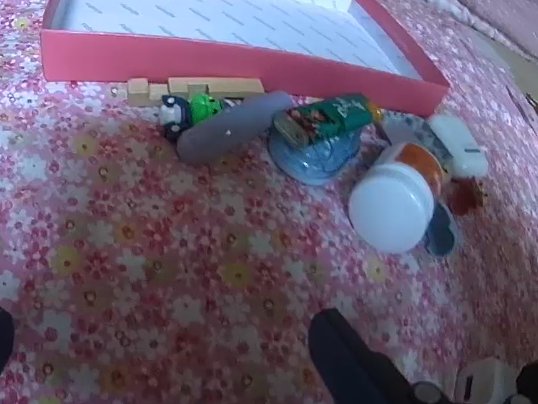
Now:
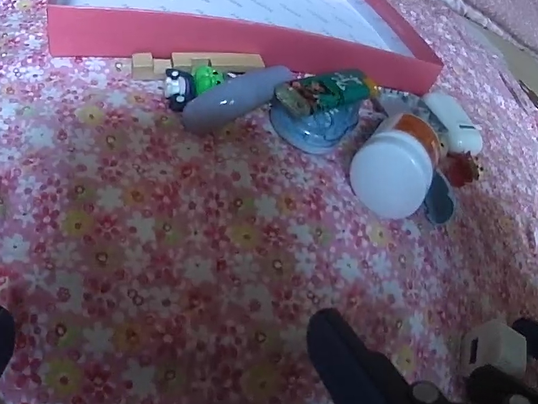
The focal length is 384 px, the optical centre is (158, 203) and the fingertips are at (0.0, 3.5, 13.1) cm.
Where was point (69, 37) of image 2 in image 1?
[63, 61]
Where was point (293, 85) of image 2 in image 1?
[292, 114]
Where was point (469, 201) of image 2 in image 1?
[472, 228]
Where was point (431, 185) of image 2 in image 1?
[432, 218]
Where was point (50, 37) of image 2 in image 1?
[45, 60]
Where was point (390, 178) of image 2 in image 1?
[389, 214]
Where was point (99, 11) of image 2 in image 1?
[94, 35]
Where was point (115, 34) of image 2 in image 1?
[111, 58]
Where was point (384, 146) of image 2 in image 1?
[384, 179]
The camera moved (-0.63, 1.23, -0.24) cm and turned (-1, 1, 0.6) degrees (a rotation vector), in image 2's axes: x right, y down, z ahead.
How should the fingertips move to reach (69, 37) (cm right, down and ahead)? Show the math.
Match in image 1: (63, 61)
Lens distortion: too large to triangulate
Depth by eye ≈ 19.4 cm
Right of the camera ≈ -4.9 cm
Down from the camera ≈ -9.2 cm
Offset = (right, down, depth) - fingertips = (-4.9, -9.2, 19.4) - (0.0, 3.5, 13.1) = (-4.9, -12.7, 6.3) cm
Between the fingers? no
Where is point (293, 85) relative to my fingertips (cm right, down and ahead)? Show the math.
Match in image 1: (292, 114)
Lens distortion: too large to triangulate
Depth by eye ≈ 17.7 cm
Right of the camera ≈ 6.7 cm
Down from the camera ≈ -5.9 cm
Offset = (right, down, depth) - fingertips = (6.7, -5.9, 17.7) - (0.0, 3.5, 13.1) = (6.7, -9.4, 4.6) cm
Between the fingers? no
